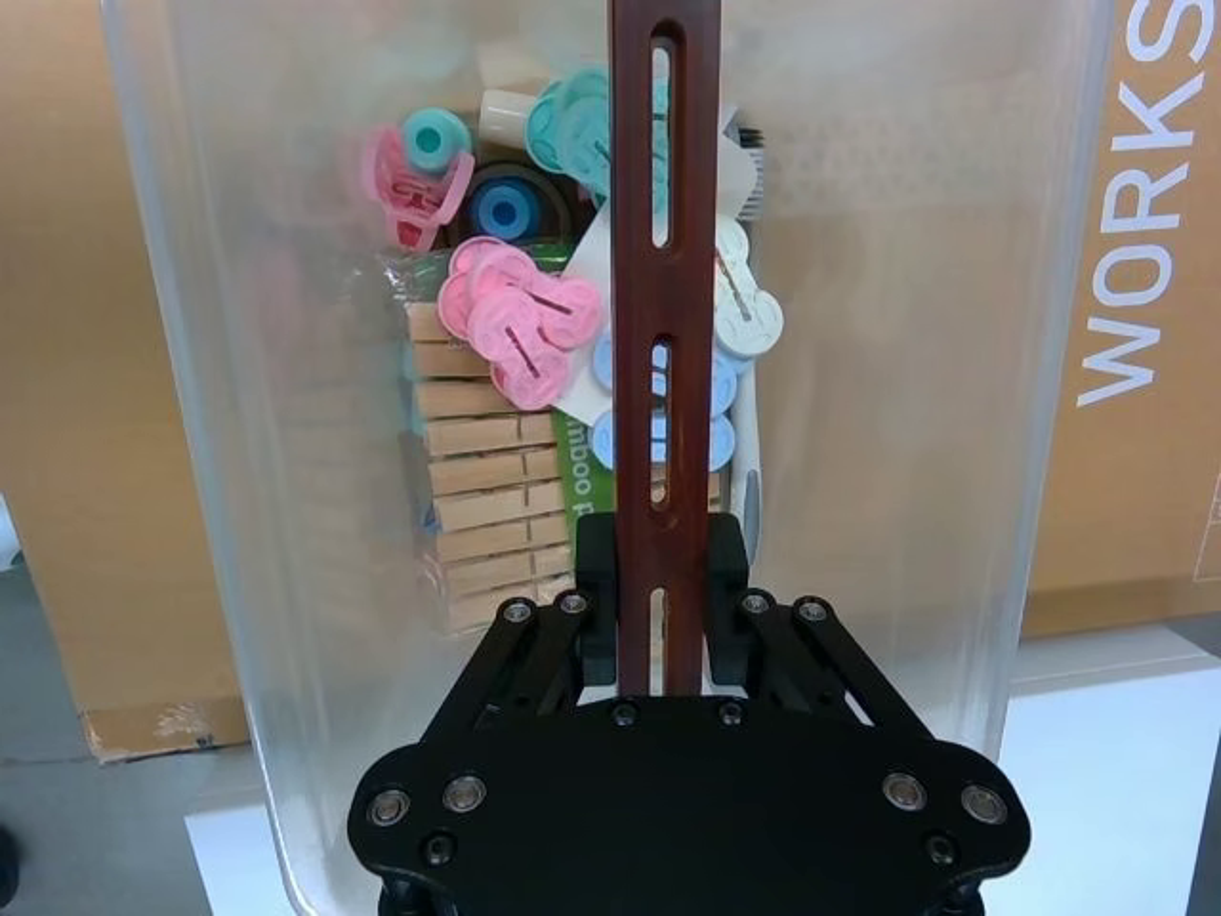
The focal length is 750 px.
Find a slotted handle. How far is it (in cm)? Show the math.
Pixel: (659, 287)
Edge pixels: (613, 347), (712, 347)
Apparent size = 712 - 613 = 99 px
True size: about 2.1 cm
Distance = focal length * true size / apparent size = 750 * 2.1 / 99 = 15.9 cm
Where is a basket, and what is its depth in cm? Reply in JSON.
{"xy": [897, 287], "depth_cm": 32.4}
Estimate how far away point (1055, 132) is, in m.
0.310
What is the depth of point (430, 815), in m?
0.107
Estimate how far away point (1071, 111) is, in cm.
30.8
